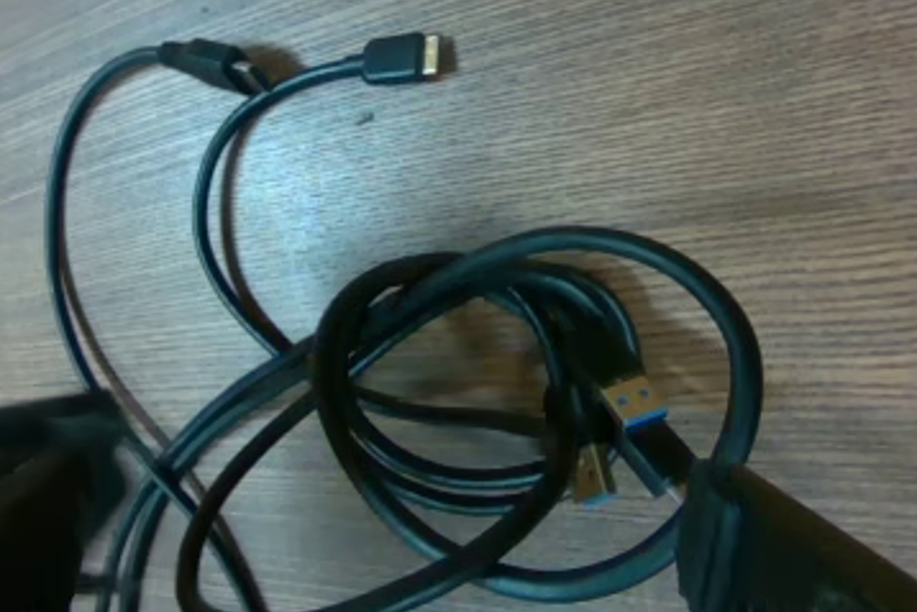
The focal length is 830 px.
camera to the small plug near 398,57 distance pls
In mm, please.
263 millimeters
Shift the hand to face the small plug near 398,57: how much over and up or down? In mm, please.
Right by 0 millimeters, up by 2 millimeters
